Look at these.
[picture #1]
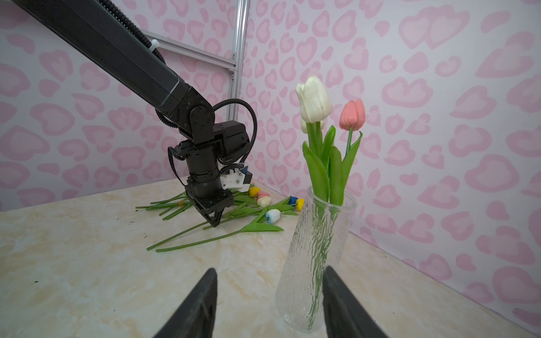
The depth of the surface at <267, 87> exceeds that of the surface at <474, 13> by 13.3 in.
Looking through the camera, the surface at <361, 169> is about 21.2 in away.
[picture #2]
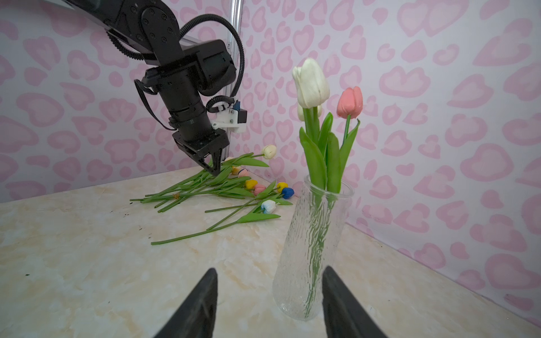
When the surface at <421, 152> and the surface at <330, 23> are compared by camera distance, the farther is the surface at <330, 23>.
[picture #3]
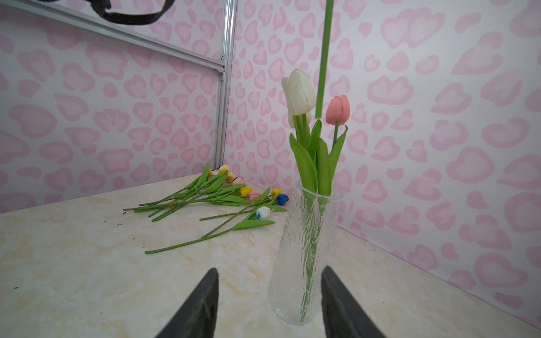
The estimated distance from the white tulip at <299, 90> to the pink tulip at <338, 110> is 4.4 in.
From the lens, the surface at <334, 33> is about 21.1 in away.
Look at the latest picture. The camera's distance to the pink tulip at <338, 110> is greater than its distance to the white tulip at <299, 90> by 3.3 in.
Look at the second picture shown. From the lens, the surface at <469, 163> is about 15.8 in away.
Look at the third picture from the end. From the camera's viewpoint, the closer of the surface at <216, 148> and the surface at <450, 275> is the surface at <216, 148>.
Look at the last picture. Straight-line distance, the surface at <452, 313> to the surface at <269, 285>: 13.6 in.
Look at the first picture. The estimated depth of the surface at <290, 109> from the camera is 26.0 in.
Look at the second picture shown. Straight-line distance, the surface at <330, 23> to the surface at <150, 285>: 27.7 in.
